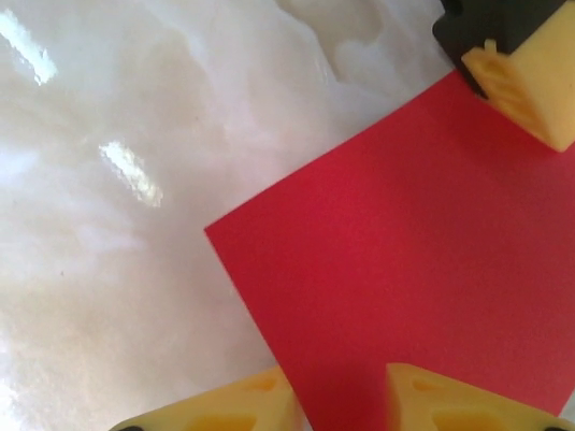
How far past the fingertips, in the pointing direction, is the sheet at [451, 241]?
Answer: 2.0 inches.
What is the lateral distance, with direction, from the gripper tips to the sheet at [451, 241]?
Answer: Right: 1.3 inches.
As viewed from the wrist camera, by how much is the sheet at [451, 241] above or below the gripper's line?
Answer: Up: 0.3 inches.
